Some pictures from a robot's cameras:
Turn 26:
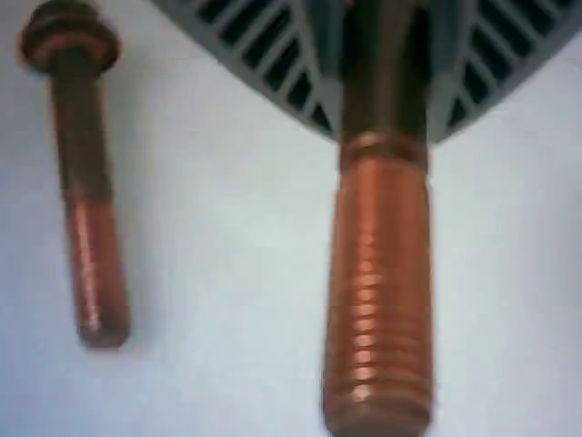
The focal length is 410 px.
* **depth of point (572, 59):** 168 millimeters
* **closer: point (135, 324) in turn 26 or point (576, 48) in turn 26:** point (576, 48) in turn 26
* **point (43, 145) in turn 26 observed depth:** 171 millimeters
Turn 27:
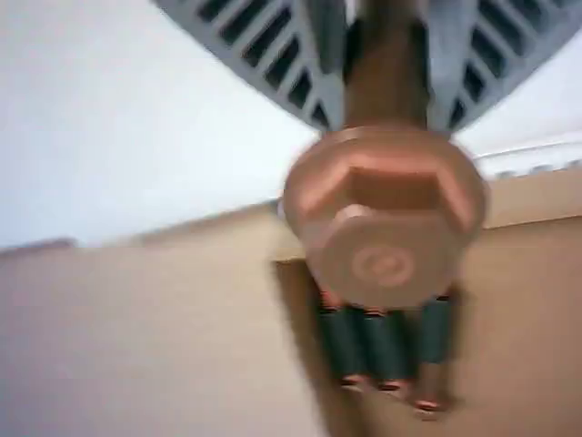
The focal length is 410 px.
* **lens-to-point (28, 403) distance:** 288 millimeters
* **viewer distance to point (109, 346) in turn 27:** 308 millimeters
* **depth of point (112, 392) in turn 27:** 298 millimeters
